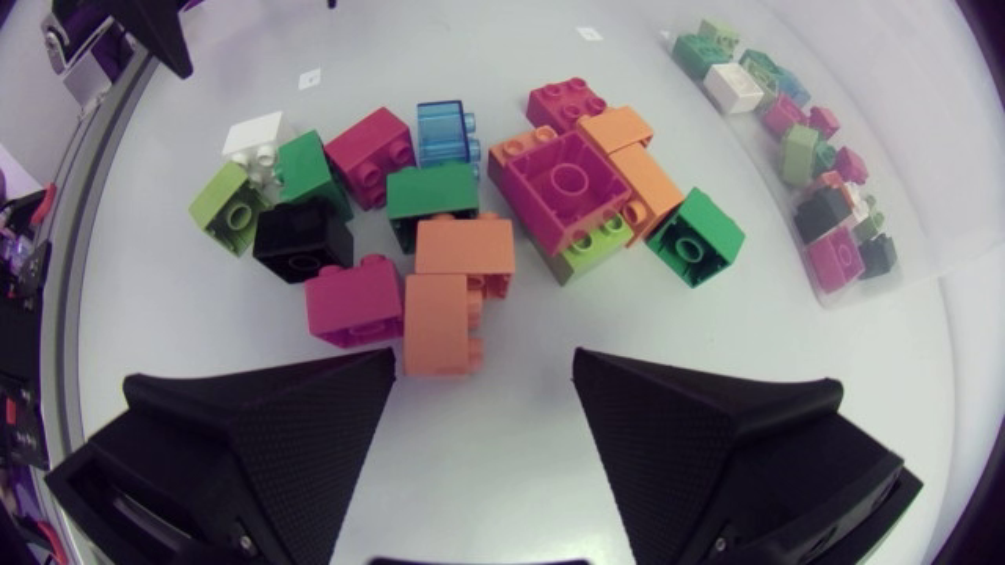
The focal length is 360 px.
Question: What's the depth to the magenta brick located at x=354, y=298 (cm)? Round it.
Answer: 11 centimetres

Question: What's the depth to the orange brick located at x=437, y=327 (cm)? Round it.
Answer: 10 centimetres

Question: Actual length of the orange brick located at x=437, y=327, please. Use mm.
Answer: 30 millimetres

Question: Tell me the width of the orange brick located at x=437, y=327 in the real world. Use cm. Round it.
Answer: 2 centimetres

